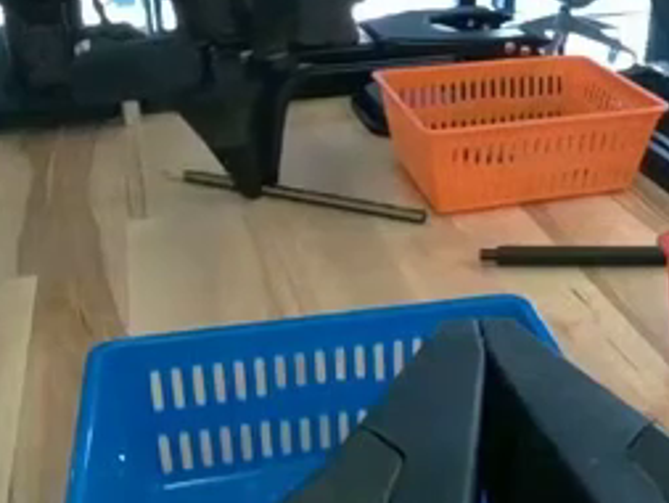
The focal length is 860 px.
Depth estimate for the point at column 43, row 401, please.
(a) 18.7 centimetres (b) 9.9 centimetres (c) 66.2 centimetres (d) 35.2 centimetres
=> d
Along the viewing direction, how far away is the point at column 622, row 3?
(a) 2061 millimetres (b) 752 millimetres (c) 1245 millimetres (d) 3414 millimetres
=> d
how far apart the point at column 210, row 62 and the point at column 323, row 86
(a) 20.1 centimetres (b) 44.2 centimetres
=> a
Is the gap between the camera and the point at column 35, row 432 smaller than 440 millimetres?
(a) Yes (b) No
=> a
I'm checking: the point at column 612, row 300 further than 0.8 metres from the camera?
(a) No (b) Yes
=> a
